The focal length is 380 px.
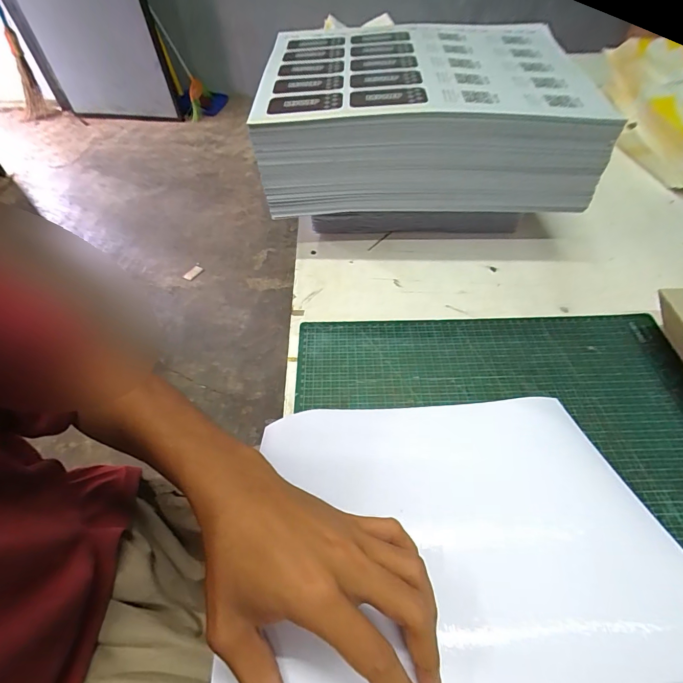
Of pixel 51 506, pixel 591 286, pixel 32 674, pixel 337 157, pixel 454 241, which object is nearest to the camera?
pixel 32 674

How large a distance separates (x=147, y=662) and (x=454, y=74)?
0.72 m

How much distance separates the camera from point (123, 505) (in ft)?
1.36

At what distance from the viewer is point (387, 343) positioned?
1.557 ft

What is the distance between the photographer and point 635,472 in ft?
1.21

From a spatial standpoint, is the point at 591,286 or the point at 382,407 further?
the point at 591,286

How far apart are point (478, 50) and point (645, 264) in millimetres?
395

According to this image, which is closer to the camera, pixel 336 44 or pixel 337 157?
pixel 337 157

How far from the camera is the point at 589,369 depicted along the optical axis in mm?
442

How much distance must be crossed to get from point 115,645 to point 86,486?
15.2 centimetres

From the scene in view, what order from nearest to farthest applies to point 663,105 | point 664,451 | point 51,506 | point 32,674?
point 32,674, point 51,506, point 664,451, point 663,105

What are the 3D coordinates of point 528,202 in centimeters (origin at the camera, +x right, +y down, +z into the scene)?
(25.0, -18.5, 50.5)

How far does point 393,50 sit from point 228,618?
26.35 inches

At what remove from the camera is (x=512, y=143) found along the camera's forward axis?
0.44m

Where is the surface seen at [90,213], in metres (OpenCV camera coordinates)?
(-1.392, -0.711, 2.104)

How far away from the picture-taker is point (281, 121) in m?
0.45

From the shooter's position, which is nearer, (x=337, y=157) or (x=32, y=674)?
(x=32, y=674)

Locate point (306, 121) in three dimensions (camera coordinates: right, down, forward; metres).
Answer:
(-0.041, -0.260, 0.448)

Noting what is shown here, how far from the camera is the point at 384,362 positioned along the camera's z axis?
1.501ft

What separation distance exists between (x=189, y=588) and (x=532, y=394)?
1.439ft

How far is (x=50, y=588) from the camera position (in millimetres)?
272

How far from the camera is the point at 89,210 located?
211.3cm

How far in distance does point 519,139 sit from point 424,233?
0.20m
